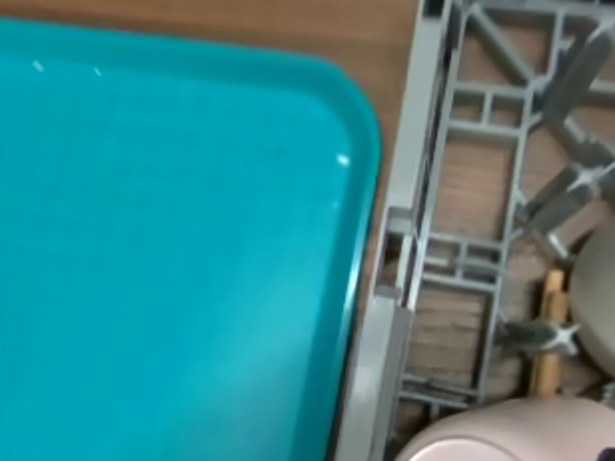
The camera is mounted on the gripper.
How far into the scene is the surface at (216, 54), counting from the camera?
The depth of the surface at (216, 54) is 32.8 cm.

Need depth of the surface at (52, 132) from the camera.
Seen from the camera, the surface at (52, 132) lies at a depth of 34.5 cm.

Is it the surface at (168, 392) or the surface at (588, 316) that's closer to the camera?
Depth-wise, of the surface at (168, 392) and the surface at (588, 316), the nearer is the surface at (588, 316).

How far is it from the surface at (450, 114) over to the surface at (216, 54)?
A straight line from the surface at (450, 114) to the surface at (216, 54) would be 12.0 cm long.

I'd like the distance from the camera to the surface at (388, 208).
The estimated depth of the surface at (388, 208) from the camera is 21.3 cm.

